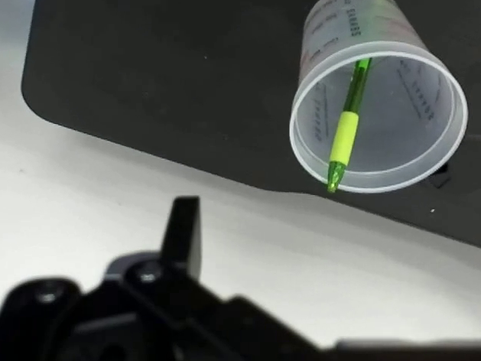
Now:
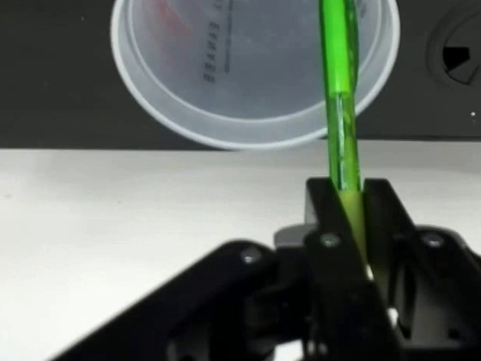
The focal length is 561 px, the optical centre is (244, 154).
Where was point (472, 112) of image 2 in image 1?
[433, 209]
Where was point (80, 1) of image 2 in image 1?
[211, 47]
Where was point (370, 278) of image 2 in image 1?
on the gripper
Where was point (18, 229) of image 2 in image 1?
[25, 202]
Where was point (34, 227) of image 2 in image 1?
[40, 204]
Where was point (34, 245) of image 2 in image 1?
[37, 219]
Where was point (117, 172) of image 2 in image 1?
[121, 177]
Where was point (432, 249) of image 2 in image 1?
on the gripper
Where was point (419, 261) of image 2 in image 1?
on the gripper
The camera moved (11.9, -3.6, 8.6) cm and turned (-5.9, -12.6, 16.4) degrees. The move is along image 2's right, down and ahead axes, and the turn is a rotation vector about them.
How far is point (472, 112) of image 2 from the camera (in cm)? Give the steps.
In image 1: (433, 209)
Lens distortion: small
Without the rotation = (433, 209) rotated by (5.9, 12.6, -16.4) degrees = (583, 74)
Parallax in x = 583 − 472 = 111 px
Pixels from centre = 583 − 244 = 339 px
Depth = (focal length × move right − pixels from centre × move ahead) ÷ parallax = (561 × 11.9 − 339 × 8.6) ÷ 111 = (6675.9 − 2915.4) ÷ 111 = 3760.5 ÷ 111 = 33.9 cm
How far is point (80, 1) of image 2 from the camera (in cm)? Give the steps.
In image 1: (211, 47)
Lens distortion: small
Without the rotation = (211, 47) rotated by (5.9, 12.6, -16.4) degrees = (296, -18)
Parallax in x = 296 − 80 = 216 px
Pixels from centre = 296 − 244 = 52 px
Depth = (focal length × move right − pixels from centre × move ahead) ÷ parallax = (561 × 11.9 − 52 × 8.6) ÷ 216 = (6675.9 − 447.2) ÷ 216 = 6228.7 ÷ 216 = 28.8 cm
